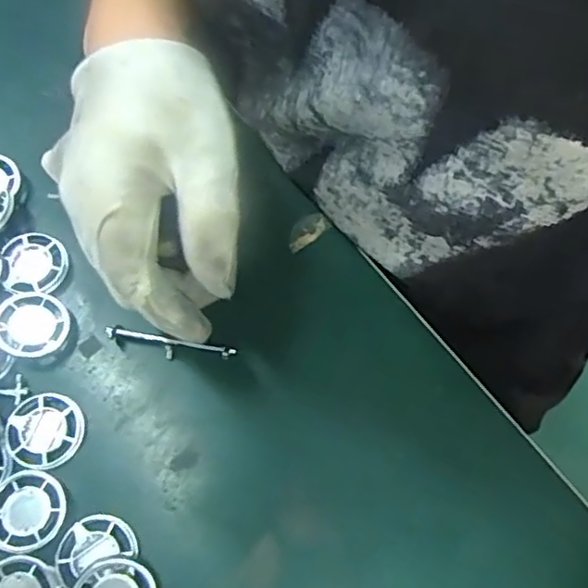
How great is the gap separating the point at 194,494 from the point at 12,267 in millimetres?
166

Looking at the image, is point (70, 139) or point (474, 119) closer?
point (474, 119)

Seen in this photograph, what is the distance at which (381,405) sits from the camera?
343 millimetres

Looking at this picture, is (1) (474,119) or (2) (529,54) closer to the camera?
(2) (529,54)

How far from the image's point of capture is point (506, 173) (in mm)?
253

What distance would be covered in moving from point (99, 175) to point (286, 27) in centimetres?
11.2

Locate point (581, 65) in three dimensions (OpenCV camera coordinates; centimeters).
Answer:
(9.3, -7.4, 19.5)

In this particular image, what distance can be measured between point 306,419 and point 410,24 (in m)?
0.21

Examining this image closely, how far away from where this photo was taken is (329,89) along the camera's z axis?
0.949 ft

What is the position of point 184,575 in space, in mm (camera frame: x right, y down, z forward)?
(-54, 140, 300)

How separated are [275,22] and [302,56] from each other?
0.02 m

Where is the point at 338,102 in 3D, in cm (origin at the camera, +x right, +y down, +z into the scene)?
(2.1, -9.0, 28.6)

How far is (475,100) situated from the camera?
0.23m

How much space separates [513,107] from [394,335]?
15.9 centimetres

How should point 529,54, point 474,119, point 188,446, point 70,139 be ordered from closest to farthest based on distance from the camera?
point 529,54
point 474,119
point 70,139
point 188,446

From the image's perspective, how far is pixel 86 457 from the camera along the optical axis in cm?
32.0

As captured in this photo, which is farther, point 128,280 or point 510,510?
point 510,510

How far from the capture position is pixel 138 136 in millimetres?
245

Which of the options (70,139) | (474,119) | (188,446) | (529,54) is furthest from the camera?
(188,446)

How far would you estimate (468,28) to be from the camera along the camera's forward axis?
0.21 m

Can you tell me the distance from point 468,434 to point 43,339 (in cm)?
24.3

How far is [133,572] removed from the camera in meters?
0.29

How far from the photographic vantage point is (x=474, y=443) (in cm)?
33.7
